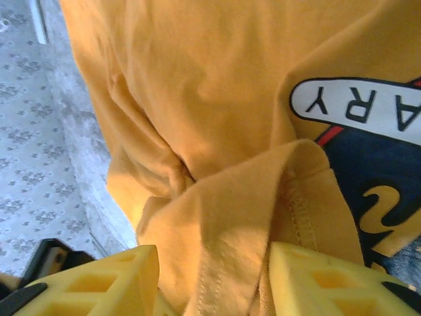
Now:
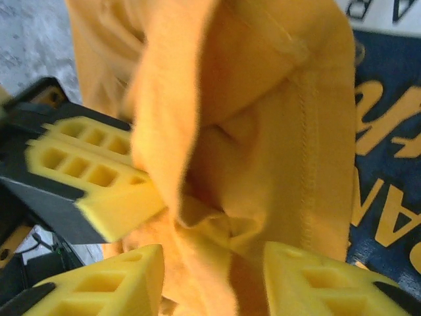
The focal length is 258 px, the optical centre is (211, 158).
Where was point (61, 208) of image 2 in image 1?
out of view
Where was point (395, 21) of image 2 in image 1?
[401, 129]
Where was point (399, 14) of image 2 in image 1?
[404, 123]
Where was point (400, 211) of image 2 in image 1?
out of view
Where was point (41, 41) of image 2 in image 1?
[64, 93]
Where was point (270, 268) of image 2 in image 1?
on the gripper
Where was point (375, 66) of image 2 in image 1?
[387, 170]
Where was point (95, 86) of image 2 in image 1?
[119, 149]
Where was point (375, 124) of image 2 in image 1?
[397, 228]
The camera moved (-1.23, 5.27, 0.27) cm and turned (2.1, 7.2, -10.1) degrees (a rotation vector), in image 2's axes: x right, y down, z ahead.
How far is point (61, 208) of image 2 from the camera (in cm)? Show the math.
Match in image 1: out of view, so can't triangulate
Depth by eye ≈ 10.9 cm
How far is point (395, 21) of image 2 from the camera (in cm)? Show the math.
Match in image 1: (401, 129)
Lens distortion: small
With the camera's turn undone = (401, 129) rotated by (-2.1, -7.2, 10.1) degrees = (356, 169)
Disparity in y = 169 − 21 = 148 px
Pixels from centre = 169 − 158 = 11 px
Depth = (focal length × move down − pixels from centre × move ahead) ÷ disparity = (258 × 5.27 − 11 × 0.27) ÷ 148 = (1359.66 − 2.97) ÷ 148 = 1356.69 ÷ 148 = 9.2 cm
